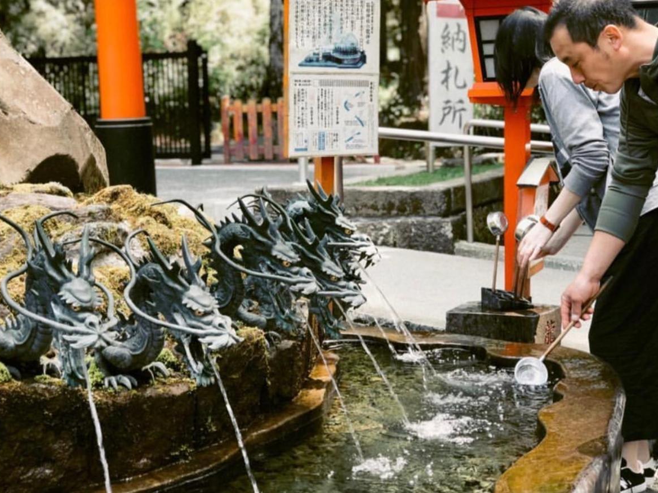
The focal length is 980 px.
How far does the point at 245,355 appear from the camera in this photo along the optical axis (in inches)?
132

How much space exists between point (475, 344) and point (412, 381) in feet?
1.47

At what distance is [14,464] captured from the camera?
281 cm

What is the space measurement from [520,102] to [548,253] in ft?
6.31

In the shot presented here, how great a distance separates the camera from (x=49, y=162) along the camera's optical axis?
5.15m

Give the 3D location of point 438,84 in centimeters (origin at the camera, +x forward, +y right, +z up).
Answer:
(1098, 123, 182)

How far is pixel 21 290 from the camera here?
11.5 ft

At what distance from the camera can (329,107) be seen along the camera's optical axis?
523cm

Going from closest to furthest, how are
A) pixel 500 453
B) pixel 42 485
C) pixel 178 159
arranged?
pixel 42 485 → pixel 500 453 → pixel 178 159

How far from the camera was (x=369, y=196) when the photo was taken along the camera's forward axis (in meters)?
8.74

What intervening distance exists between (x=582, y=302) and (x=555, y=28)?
2.95ft

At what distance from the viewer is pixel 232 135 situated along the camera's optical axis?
25.4 m

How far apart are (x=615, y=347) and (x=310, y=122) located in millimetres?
2178

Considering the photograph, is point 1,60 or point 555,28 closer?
point 555,28

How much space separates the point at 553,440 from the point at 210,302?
1.16 metres

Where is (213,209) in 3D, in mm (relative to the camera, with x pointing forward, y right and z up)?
(9541, -1129, 365)

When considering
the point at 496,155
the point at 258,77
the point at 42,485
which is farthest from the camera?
the point at 258,77

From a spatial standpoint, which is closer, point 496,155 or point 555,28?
point 555,28

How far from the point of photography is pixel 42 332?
280cm

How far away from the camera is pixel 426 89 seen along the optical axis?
19526 mm

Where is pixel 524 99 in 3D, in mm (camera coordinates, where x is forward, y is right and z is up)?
(5529, 1102, 828)

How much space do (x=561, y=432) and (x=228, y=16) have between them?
31390mm

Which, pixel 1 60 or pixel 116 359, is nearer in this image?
pixel 116 359
